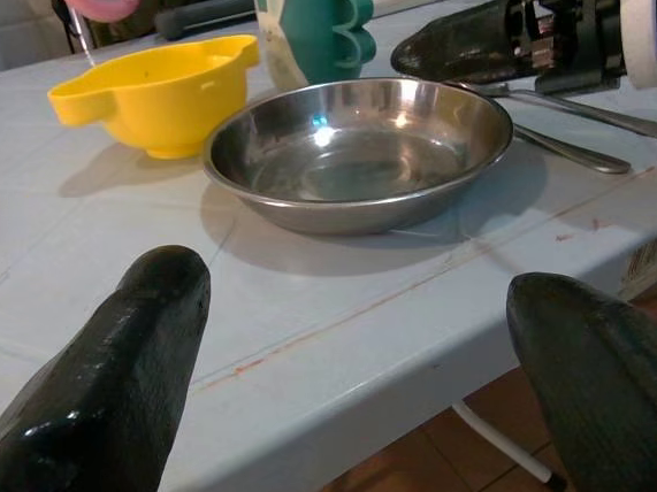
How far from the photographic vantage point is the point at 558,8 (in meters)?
0.190

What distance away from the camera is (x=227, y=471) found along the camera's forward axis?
0.135 metres

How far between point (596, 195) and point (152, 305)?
0.215 metres

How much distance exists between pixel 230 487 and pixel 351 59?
29.2 centimetres

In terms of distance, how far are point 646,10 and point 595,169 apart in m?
0.089

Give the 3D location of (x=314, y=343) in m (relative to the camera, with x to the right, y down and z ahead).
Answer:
(-0.005, 0.035, 0.169)

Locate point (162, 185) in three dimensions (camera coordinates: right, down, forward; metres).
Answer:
(-0.102, -0.037, 0.288)

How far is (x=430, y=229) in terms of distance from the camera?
216 mm

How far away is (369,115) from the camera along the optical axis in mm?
294

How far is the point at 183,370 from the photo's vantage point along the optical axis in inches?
3.31

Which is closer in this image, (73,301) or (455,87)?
(73,301)

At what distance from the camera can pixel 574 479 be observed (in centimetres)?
7.4

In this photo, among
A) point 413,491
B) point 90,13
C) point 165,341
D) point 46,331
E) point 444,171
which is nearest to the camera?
point 165,341

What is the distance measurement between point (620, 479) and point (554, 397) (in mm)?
17

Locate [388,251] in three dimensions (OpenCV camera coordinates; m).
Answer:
(0.026, 0.002, 0.207)

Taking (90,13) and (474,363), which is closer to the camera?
(474,363)

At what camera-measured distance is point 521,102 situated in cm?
31.5

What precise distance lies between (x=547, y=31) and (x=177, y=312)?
7.65 inches

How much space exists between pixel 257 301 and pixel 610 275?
14.6 centimetres

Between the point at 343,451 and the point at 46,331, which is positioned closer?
the point at 343,451

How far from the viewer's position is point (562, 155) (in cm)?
25.5

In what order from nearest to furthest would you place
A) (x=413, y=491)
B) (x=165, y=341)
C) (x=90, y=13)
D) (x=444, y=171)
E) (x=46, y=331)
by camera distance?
(x=165, y=341) → (x=46, y=331) → (x=444, y=171) → (x=90, y=13) → (x=413, y=491)

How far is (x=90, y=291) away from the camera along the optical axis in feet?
0.697
